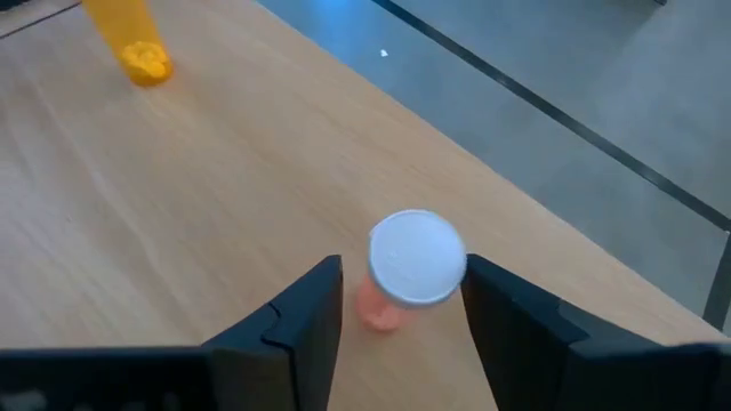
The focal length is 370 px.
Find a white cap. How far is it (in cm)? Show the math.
Pixel: (417, 255)
Endpoints: (369, 258), (466, 258)
Span in the image = 466 - 369 = 97 px
Real span: about 2.6 cm
Distance from the camera = focal length * real span / span in the image = 370 * 2.6 / 97 = 9.9 cm
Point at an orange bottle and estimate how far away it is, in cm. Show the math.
Pixel: (126, 43)
Endpoints: (111, 48), (152, 22)
Span in the image = sqrt((152 - 111)^2 + (48 - 22)^2) = 49 px
Real span: about 2.2 cm
Distance from the camera = focal length * real span / span in the image = 370 * 2.2 / 49 = 16.6 cm
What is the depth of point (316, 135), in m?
0.185
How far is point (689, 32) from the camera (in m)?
2.109
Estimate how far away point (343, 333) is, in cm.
14.4
